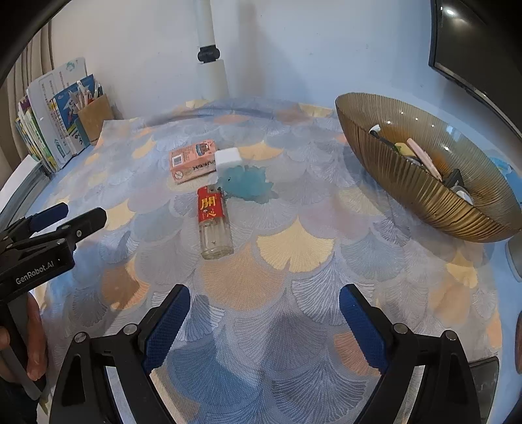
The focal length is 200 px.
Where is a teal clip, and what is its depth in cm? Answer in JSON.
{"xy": [248, 186], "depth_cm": 17.7}
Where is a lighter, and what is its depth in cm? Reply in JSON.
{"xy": [213, 225], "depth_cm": 15.8}
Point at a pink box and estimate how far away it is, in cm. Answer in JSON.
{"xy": [192, 160], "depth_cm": 19.8}
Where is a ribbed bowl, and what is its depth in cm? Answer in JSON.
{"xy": [434, 196], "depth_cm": 9.6}
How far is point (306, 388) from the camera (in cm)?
8.7
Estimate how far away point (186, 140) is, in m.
0.242
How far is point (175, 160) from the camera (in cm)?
20.2
